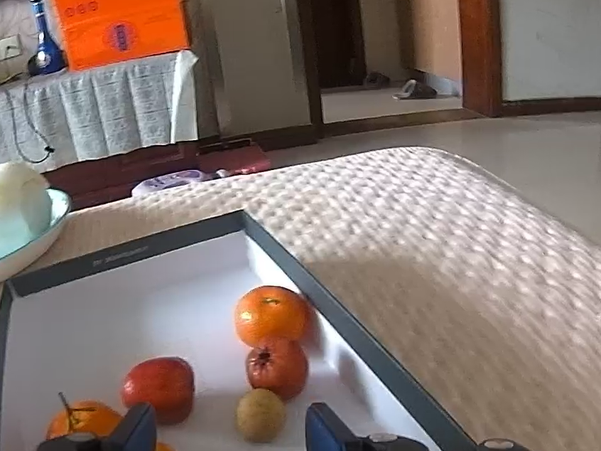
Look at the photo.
In a selfie-style mirrored version of this photo, is the red tomato at pixel (158, 385) on the right side?
(a) no (b) yes

(b) yes

If the stemmed orange at pixel (79, 418) and the small yellowish round fruit at pixel (259, 415) were packed in a box in reverse order from how the photo shows them, which side would the stemmed orange at pixel (79, 418) be on, left or right?
(a) right (b) left

(a) right

Which way does the stemmed orange at pixel (79, 418) slide in the picture if it's pulled toward the mandarin at pixel (270, 314), left or right?
(a) right (b) left

(a) right

